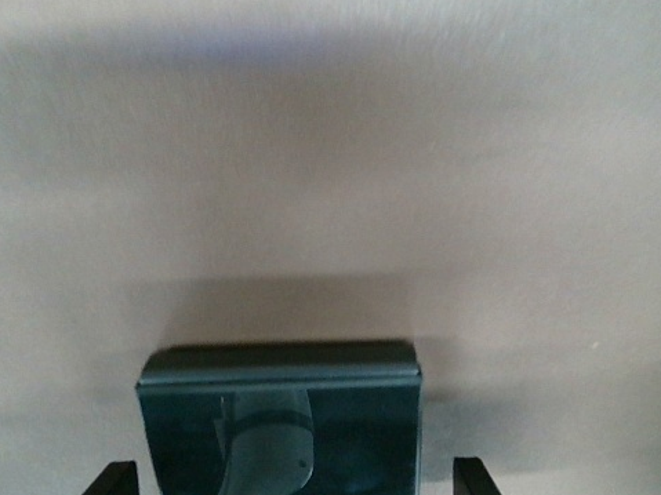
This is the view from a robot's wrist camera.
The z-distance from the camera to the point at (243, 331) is 5.6 inches.
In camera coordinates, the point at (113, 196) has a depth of 5.1 inches.
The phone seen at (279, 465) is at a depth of 5.4 inches.
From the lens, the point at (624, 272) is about 5.3 inches away.
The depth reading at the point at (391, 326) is 5.6 inches.
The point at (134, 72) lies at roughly 4.7 inches from the camera.
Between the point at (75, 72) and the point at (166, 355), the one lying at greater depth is the point at (166, 355).
